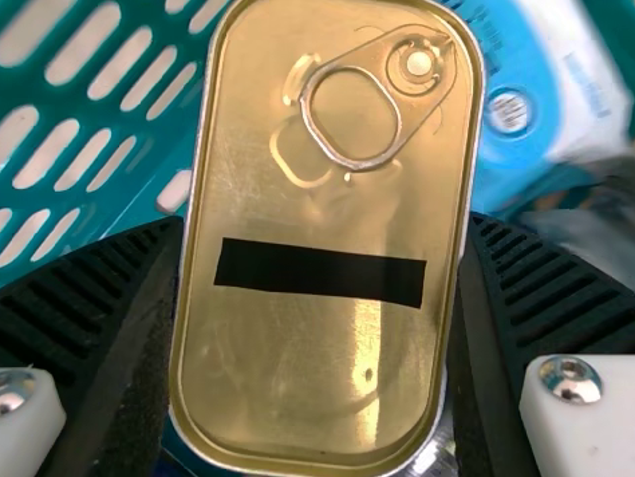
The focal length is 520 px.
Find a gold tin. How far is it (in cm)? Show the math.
Location: (308, 366)
Opposite edges: (188, 213), (463, 249)
Size in the image = √((463 - 188)² + (249 - 213)²) = 277 px
Physical size ≈ 6.0 cm
Depth = focal length × physical size / size in the image = 520 × 6.0 / 277 = 11.3 cm
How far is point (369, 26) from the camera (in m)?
0.12
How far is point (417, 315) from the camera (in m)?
0.11
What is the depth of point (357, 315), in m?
0.11
